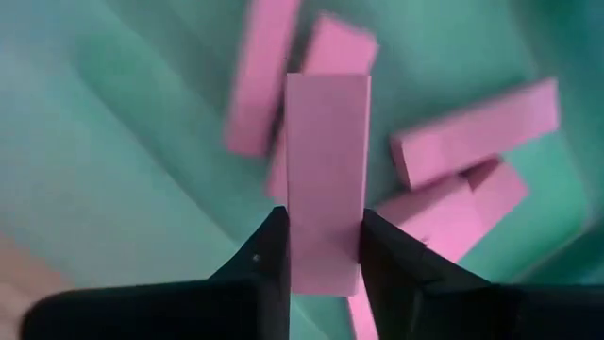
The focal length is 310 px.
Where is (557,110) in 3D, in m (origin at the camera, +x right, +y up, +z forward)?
(0.121, 0.029, 0.149)

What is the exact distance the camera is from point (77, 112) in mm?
133

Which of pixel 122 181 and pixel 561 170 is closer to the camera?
pixel 122 181

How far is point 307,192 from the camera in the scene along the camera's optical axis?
3.64 inches

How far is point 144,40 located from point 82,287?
127 millimetres

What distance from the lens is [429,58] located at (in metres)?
0.147

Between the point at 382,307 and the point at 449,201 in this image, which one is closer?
the point at 382,307

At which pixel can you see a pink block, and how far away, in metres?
[325,170], 0.091 metres

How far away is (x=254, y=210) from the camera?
0.157 meters

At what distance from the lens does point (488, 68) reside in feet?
0.500

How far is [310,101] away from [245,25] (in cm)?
6.9

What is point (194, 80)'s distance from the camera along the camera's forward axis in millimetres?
136

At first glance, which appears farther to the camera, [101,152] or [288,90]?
[101,152]

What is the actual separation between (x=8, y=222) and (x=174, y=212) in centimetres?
7.3

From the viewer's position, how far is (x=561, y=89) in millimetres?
159

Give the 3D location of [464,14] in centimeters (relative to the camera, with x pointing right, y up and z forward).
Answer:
(7.4, 7.3, 14.4)

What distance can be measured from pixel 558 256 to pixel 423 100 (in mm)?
137

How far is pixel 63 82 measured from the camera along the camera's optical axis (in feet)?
0.422
